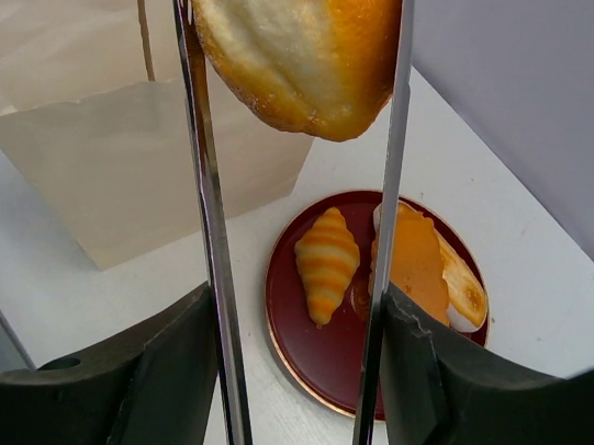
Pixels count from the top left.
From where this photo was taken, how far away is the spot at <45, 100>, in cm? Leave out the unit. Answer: 39.8
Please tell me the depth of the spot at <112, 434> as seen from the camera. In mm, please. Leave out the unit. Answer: 67
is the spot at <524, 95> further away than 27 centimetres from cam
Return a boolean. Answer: True
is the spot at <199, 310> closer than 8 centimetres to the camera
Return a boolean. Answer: False
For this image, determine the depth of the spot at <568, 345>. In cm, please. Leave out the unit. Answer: 58.6
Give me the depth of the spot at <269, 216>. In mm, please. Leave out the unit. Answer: 582
